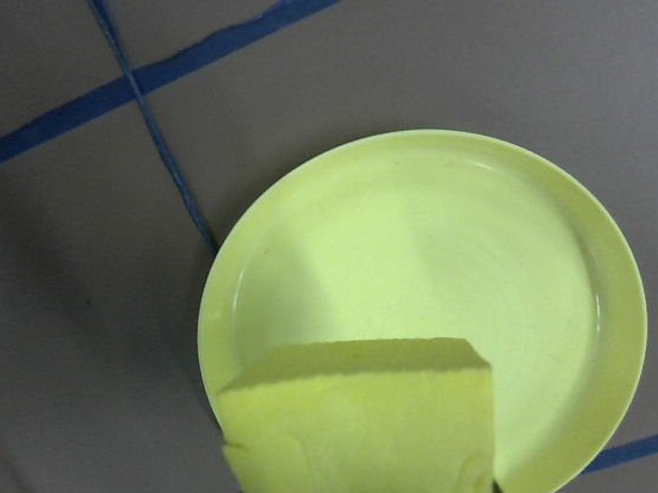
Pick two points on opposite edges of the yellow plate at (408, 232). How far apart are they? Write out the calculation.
Actual span ≈ 18.6 cm
Edge pixels: (237, 224), (639, 372)
Span in the image = √((639 − 237)² + (372 − 224)²) = 428 px
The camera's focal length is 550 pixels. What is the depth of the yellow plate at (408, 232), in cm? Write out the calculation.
Distance from the camera = focal length × actual span ÷ span in the image = 550 × 18.6 ÷ 428 = 23.9 cm
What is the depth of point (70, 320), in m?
0.264
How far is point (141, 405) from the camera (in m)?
0.276
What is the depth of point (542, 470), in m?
0.260
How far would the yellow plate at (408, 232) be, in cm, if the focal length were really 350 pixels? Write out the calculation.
Distance from the camera = focal length × actual span ÷ span in the image = 350 × 18.6 ÷ 428 = 15.2 cm
